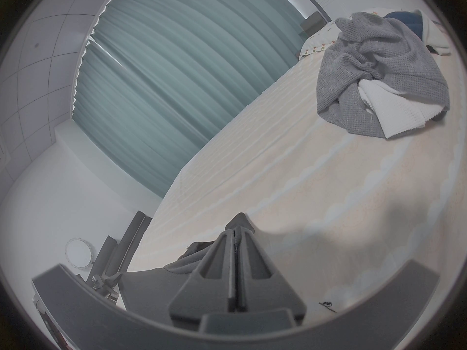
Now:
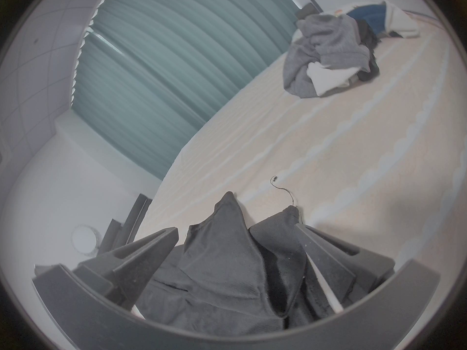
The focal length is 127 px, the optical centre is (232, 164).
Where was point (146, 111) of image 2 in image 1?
[146, 126]
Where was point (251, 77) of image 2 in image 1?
[257, 93]
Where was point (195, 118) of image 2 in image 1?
[197, 136]
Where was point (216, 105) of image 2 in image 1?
[220, 122]
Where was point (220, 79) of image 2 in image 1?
[224, 95]
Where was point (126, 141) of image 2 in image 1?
[125, 156]
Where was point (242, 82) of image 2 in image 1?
[247, 98]
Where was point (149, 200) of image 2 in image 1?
[148, 218]
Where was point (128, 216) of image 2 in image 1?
[125, 234]
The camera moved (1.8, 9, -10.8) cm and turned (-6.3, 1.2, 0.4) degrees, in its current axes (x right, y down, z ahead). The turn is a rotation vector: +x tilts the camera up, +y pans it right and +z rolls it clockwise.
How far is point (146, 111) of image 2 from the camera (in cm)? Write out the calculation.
Same point in image 1: (146, 126)
Lens distortion: too large to triangulate
Depth by eye ≈ 147.8 cm
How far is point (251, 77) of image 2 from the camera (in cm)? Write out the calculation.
Same point in image 1: (257, 93)
Lens distortion: too large to triangulate
Depth by eye ≈ 121.4 cm
